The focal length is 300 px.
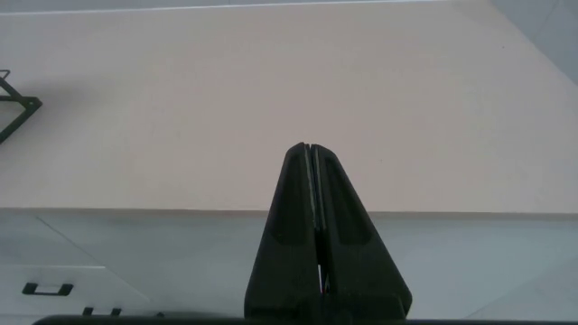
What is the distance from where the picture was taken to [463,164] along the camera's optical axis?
37.8 cm

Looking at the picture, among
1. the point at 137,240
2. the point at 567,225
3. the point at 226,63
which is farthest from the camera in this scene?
the point at 226,63

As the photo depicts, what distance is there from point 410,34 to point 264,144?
15.81 inches

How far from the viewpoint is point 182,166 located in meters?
0.399

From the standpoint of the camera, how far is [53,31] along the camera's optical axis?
686mm

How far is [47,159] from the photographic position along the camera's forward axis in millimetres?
418

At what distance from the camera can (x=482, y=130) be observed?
41.4 centimetres

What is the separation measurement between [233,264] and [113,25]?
611 mm

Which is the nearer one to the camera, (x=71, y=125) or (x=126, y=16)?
(x=71, y=125)

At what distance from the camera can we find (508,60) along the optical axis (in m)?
0.510

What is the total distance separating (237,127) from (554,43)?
555 mm

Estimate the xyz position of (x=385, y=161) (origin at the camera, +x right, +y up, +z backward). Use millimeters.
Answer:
(129, -1, -389)

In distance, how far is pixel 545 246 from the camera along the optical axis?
388mm

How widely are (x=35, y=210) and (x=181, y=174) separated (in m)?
0.183

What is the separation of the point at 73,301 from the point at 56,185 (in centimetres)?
59.2

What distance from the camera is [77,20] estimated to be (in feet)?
2.295

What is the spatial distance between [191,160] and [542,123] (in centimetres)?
49.6

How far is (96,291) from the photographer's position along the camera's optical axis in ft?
2.244

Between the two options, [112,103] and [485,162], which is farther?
[112,103]

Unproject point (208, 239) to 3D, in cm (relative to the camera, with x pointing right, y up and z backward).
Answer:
(-11.6, -11.6, -43.2)

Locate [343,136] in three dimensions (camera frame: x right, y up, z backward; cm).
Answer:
(8.1, 3.4, -42.2)

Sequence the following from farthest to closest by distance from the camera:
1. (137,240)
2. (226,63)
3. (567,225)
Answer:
(226,63) > (137,240) > (567,225)
